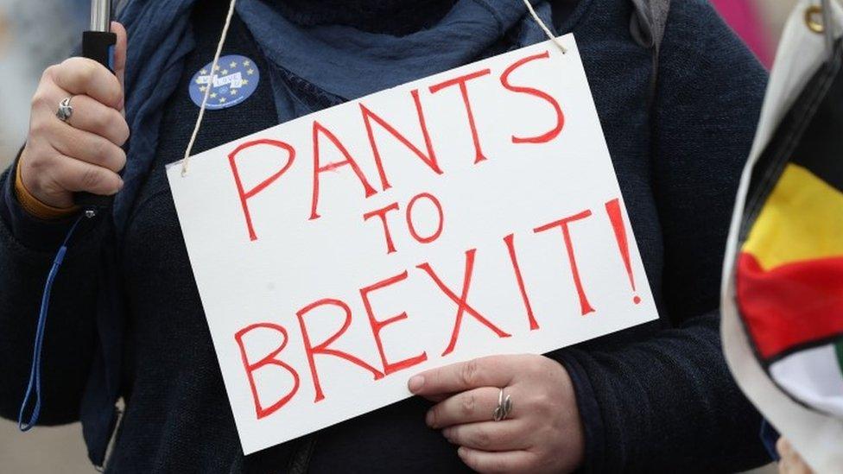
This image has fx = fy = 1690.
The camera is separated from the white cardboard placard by 118 cm.
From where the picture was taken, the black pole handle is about 114 cm away.
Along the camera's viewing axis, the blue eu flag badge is 125 cm out.
